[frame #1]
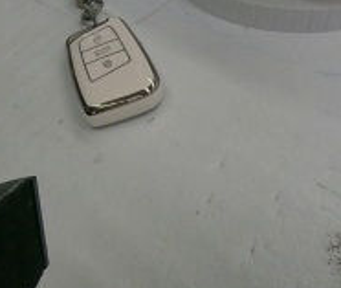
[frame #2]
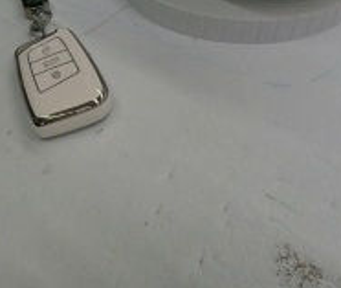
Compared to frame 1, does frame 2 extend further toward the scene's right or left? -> right
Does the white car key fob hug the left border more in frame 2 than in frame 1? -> yes
